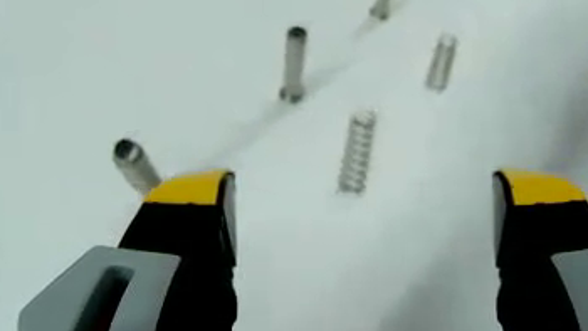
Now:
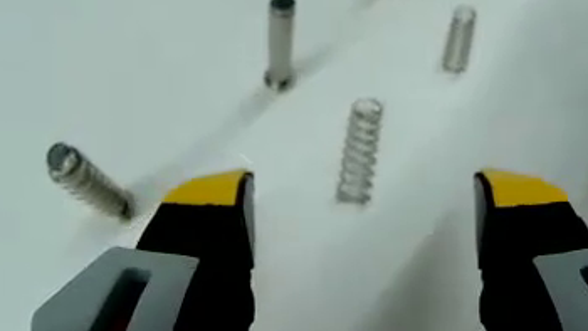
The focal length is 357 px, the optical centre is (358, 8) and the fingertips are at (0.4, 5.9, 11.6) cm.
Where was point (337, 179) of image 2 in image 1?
[339, 176]
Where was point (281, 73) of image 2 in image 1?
[293, 89]
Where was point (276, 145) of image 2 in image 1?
[289, 148]
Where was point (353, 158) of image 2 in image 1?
[352, 158]
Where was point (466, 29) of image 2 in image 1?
[448, 53]
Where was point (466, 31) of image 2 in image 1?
[448, 54]
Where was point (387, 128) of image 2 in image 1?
[380, 133]
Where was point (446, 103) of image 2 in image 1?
[430, 114]
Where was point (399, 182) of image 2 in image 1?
[391, 178]
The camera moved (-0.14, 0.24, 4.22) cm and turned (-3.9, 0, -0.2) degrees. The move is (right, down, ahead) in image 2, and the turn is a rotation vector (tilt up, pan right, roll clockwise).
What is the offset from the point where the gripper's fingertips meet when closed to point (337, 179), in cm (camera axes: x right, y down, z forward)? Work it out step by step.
Same point in image 1: (339, 176)
Lens distortion: large, but it has little effect on this depth
Corrected for the turn = (339, 176) rotated by (3.9, 0, 0.2) degrees = (339, 147)
Shift in y = 147 − 179 = -32 px
Pixels from centre = 147 − 8 = 139 px
Depth = (focal length × move down − pixels from centre × move ahead) / shift = (357 × 0.24 − 139 × 4.22) / (-32) = (85.68 − 586.58) / (-32) = -500.9 / (-32) = 15.7 cm
Right of the camera ≈ -1.0 cm
Down from the camera ≈ 8.2 cm
From the fingertips = (right, down, depth) − fingertips = (-1.0, 8.2, 15.7) − (0.4, 5.9, 11.6) = (-1.4, 2.3, 4.1) cm
Would the fingertips close on that exact spot? no
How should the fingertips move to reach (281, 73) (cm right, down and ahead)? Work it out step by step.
Same point in image 1: (293, 89)
Lens distortion: small
Corrected for the turn = (293, 89) rotated by (3.9, 0, 0.2) degrees = (294, 64)
Shift in x = 294 − 281 = 13 px
Pixels from centre = 294 − 358 = -64 px
Depth = (focal length × move right − pixels from centre × move ahead) / shift = (357 × (-0.14) − (-64) × 4.22) / 13 = (-49.98 − (-270.08)) / 13 = 220.1 / 13 = 16.9 cm
Right of the camera = (x − centre x) × depth / focal length = (281 − 358) × 16.9 / 357 = -3.6 cm
Down from the camera = (y − centre y) × depth / focal length = (73 − 8) × 16.9 / 357 = 3.1 cm
From the fingertips = (right, down, depth) − fingertips = (-3.6, 3.1, 16.9) − (0.4, 5.9, 11.6) = (-4.0, -2.8, 5.3) cm
Would the fingertips close on that exact spot? no
